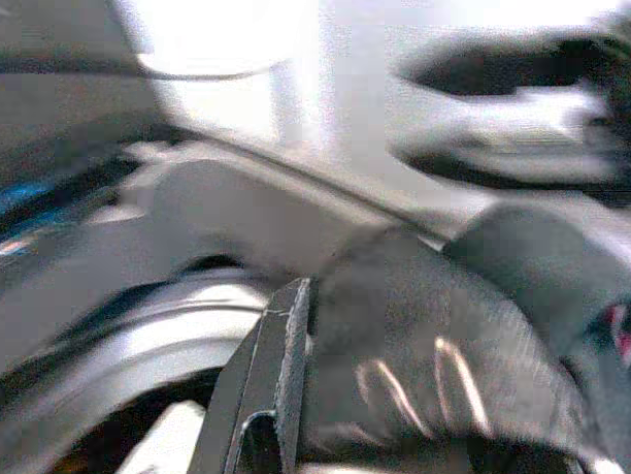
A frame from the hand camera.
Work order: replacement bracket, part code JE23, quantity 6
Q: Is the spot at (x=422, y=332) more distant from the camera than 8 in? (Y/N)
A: N
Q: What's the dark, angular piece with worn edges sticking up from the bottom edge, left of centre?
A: Probably a gripper finger
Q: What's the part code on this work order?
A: The part code is JE23.
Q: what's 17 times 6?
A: 17 times 6 is 102.
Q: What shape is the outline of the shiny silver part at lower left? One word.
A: Curved
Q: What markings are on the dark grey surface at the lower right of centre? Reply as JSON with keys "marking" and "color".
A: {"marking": "streaks", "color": "light pinkish-white"}
